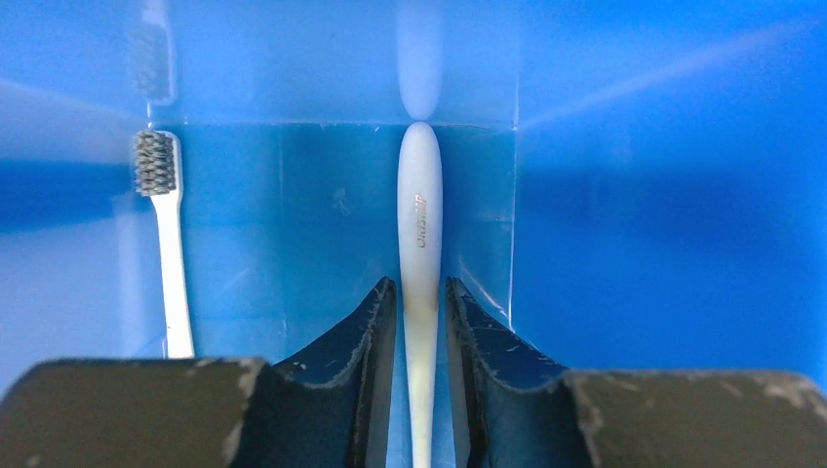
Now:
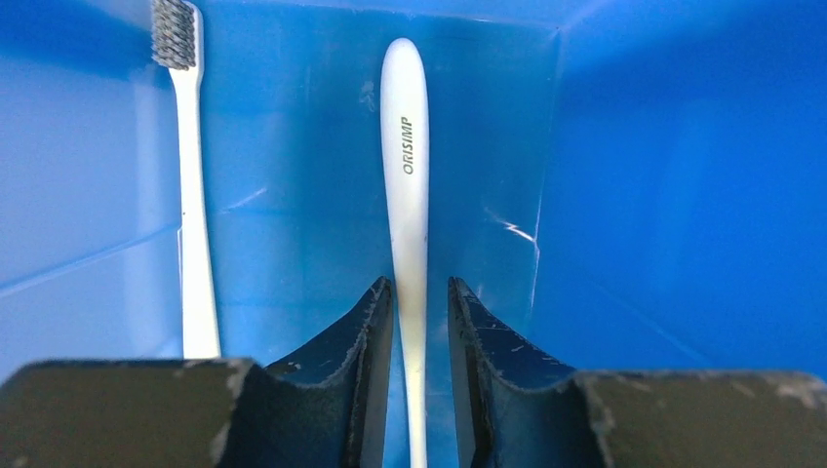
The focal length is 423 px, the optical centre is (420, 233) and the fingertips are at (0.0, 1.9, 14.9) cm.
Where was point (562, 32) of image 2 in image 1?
[516, 133]
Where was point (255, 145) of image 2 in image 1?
[236, 254]
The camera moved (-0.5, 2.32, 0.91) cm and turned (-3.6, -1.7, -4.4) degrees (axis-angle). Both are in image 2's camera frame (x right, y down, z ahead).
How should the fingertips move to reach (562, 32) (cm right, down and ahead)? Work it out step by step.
Same point in image 1: (516, 133)
Lens distortion: small
With the camera's turn undone = (516, 133) rotated by (3.6, 1.7, 4.4) degrees = (540, 112)
Parallax in y = 112 - 32 = 80 px
Pixels from centre = 112 - 233 = -121 px
Depth = (focal length · move down - pixels from centre · move ahead) / parallax = (423 · 2.32 - (-121) · 0.91) / 80 = (981.36 - (-110.11)) / 80 = 1091.47 / 80 = 13.6 cm
Right of the camera = (x - centre x) · depth / focal length = (562 - 420) · 13.6 / 423 = 4.6 cm
Down from the camera = (y - centre y) · depth / focal length = (32 - 233) · 13.6 / 423 = -6.5 cm
From the fingertips = (right, down, depth) - fingertips = (4.6, -6.5, 13.6) - (0.0, 1.9, 14.9) = (4.6, -8.4, -1.3) cm
If I closed now, would that point be between the fingertips? no
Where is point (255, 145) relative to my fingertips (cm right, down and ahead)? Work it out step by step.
Same point in image 1: (236, 254)
Lens distortion: small
With the camera's turn undone = (236, 254) rotated by (3.6, 1.7, 4.4) degrees = (251, 214)
Parallax in y = 214 - 145 = 69 px
Pixels from centre = 214 - 233 = -19 px
Depth = (focal length · move down - pixels from centre · move ahead) / parallax = (423 · 2.32 - (-19) · 0.91) / 69 = (981.36 - (-17.29)) / 69 = 998.65 / 69 = 14.5 cm
Right of the camera = (x - centre x) · depth / focal length = (255 - 420) · 14.5 / 423 = -5.7 cm
Down from the camera = (y - centre y) · depth / focal length = (145 - 233) · 14.5 / 423 = -3.0 cm
From the fingertips = (right, down, depth) - fingertips = (-5.7, -3.0, 14.5) - (0.0, 1.9, 14.9) = (-5.7, -4.9, -0.4) cm
If I closed now, would that point be between the fingertips? no
